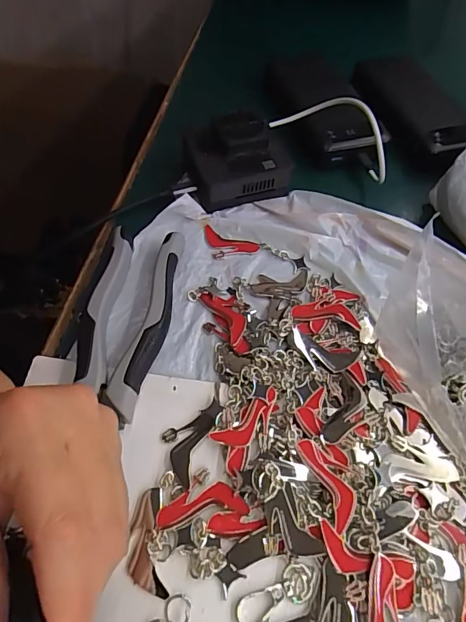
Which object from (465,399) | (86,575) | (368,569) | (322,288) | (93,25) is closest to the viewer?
(86,575)

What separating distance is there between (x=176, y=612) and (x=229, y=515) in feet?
0.152

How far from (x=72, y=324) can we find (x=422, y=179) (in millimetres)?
321

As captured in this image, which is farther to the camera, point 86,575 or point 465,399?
point 465,399

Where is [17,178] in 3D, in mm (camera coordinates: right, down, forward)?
(-694, -430, 1330)

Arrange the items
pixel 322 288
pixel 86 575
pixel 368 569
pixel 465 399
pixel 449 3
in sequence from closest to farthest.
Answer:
pixel 86 575, pixel 368 569, pixel 465 399, pixel 322 288, pixel 449 3

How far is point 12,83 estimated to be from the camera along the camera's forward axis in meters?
0.854

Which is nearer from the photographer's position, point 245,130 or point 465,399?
point 465,399

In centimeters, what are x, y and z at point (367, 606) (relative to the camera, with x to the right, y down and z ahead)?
(6.2, 13.5, 21.4)

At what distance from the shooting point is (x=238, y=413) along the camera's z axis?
258mm

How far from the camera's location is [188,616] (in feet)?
0.702

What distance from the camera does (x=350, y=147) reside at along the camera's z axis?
0.370 metres

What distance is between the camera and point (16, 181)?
1337 millimetres

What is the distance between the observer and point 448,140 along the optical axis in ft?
1.216

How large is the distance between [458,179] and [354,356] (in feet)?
0.547

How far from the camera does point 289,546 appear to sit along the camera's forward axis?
0.741ft

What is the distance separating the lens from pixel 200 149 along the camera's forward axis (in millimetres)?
342

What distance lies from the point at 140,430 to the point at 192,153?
0.220 metres

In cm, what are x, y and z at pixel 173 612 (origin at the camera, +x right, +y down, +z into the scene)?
(-2.8, 13.9, 21.4)

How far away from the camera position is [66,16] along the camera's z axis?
104.8 centimetres

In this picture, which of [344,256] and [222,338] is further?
[344,256]

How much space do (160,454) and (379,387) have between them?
0.451ft

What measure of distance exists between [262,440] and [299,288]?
11.2 centimetres
